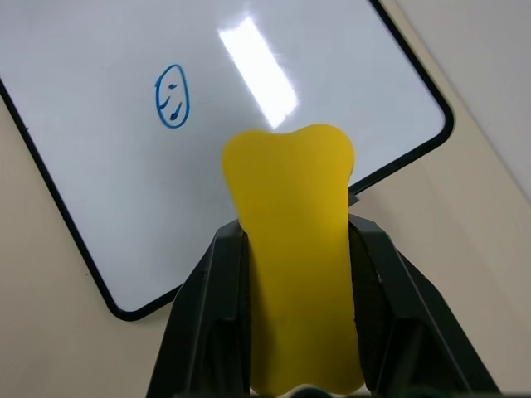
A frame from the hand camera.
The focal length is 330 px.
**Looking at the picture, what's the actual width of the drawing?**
About 1.8 centimeters.

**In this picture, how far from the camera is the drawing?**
About 17.1 centimeters.

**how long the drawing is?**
About 3.2 centimeters.

